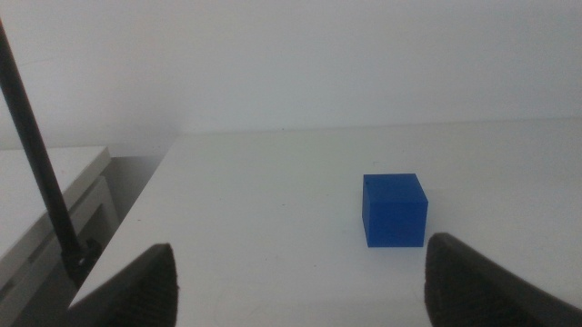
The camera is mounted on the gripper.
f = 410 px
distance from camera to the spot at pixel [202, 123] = 0.654 meters
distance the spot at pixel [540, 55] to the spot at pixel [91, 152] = 0.669 meters
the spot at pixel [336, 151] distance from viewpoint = 0.583 meters
